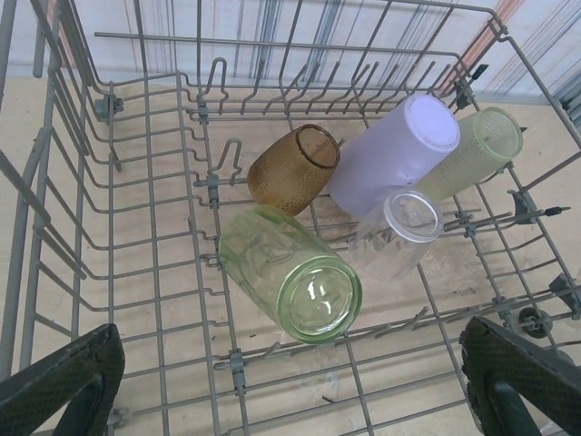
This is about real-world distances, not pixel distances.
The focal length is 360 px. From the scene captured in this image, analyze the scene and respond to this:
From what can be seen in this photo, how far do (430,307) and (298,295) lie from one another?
10.28 inches

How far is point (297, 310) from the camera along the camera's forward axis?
0.23m

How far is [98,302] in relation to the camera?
34.2cm

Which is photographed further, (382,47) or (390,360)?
(382,47)

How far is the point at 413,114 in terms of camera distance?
0.30 metres

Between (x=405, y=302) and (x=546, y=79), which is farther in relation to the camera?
(x=546, y=79)

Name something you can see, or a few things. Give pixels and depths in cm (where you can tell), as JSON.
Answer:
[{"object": "lavender cup", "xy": [395, 154], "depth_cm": 31.7}, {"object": "pale green cup", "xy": [472, 163], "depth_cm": 35.7}, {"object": "amber cup", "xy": [292, 169], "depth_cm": 32.4}, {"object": "small clear cup", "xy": [399, 232]}]

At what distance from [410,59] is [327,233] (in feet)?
1.14

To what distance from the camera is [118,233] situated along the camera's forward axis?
0.38 metres

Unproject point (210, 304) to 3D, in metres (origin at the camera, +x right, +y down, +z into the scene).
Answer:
(-0.079, 0.091, 0.362)

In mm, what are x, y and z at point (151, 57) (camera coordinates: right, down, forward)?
(-192, -223, 496)

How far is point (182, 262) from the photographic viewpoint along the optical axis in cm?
36.2

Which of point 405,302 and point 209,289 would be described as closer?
point 209,289

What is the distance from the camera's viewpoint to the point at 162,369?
0.31 metres

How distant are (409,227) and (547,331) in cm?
23.5

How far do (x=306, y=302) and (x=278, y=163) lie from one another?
0.15m

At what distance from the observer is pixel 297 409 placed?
33.7 cm

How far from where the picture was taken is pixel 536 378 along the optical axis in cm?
6.9
